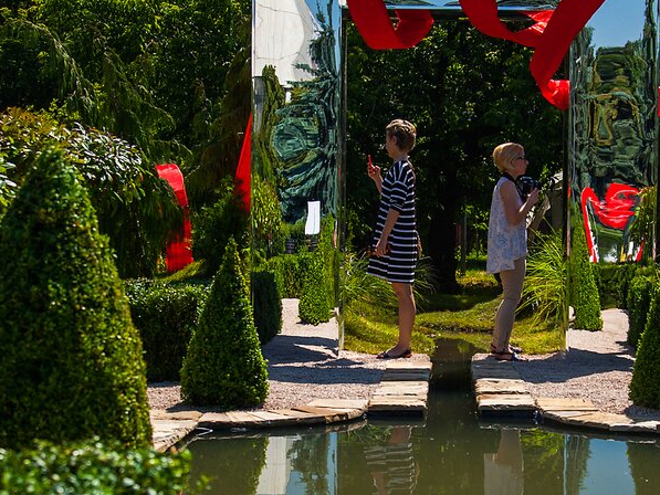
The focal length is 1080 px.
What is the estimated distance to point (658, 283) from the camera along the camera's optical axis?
30.5ft

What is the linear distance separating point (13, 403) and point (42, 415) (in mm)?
117

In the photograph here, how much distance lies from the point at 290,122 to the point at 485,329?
4704 millimetres

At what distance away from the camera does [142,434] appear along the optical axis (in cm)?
442

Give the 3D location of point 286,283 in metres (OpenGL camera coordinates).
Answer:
(-0.43, -0.37, -11.00)

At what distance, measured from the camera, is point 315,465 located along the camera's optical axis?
664 cm

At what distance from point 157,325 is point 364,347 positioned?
3176 mm

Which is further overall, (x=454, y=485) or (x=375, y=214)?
(x=375, y=214)

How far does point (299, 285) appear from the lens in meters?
10.9

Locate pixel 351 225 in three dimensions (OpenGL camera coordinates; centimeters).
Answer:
(36, 36, -1813)

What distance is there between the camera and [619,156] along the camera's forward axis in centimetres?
1067

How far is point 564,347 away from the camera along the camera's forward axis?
36.1 ft

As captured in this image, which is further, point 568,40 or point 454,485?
point 568,40

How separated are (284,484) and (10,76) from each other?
96.5 ft

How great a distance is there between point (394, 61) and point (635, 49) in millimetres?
8290

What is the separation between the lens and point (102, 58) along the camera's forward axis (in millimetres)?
18407

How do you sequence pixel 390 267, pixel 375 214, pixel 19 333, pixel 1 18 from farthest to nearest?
pixel 1 18 → pixel 375 214 → pixel 390 267 → pixel 19 333

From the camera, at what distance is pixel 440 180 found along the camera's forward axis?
62.4ft

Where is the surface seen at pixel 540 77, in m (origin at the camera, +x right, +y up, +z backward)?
(2.15, 1.74, -10.99)

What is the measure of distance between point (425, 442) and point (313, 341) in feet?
13.5

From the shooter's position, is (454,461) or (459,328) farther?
(459,328)

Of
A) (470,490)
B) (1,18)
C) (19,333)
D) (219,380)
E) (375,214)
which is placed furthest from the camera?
(1,18)

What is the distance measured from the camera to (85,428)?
13.9 ft
